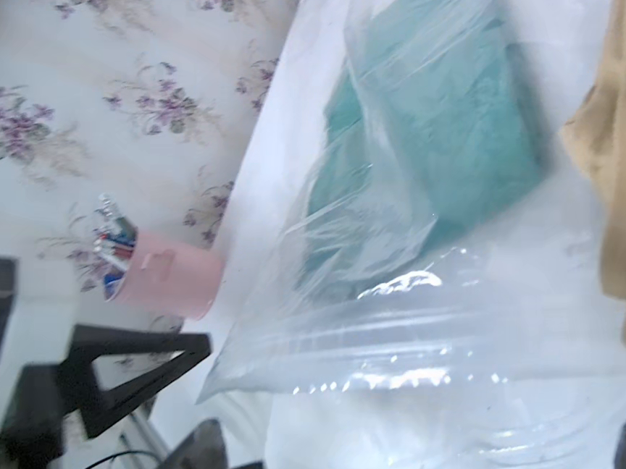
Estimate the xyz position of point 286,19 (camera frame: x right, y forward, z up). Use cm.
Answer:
(-4.6, 90.0, 37.7)

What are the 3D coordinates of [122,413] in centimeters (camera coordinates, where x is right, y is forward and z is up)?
(-10.4, 32.0, -9.2)

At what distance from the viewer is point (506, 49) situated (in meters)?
0.362

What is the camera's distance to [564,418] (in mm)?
257

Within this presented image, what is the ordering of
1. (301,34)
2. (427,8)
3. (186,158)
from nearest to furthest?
(427,8)
(301,34)
(186,158)

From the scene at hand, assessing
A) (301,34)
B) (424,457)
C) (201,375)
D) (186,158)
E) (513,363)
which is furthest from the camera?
(186,158)

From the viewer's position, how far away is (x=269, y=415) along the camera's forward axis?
1.643 ft

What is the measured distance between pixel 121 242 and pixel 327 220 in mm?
291

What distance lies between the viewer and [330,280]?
481 millimetres

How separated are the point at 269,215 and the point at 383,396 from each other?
1.027 feet

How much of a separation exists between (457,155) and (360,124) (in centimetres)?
16.3

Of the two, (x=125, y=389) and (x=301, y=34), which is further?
(x=301, y=34)

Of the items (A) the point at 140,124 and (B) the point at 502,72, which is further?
(A) the point at 140,124

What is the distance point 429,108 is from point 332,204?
149mm

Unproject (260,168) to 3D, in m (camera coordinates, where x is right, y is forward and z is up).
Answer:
(-0.068, 0.709, 0.090)

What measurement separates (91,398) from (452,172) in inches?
10.49

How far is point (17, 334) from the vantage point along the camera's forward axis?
216 mm

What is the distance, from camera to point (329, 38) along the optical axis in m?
0.660

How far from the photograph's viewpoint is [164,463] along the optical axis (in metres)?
0.096

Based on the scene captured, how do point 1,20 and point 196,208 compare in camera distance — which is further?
point 196,208

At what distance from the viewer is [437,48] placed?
432 mm

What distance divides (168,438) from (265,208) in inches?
11.36

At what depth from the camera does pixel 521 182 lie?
315 millimetres
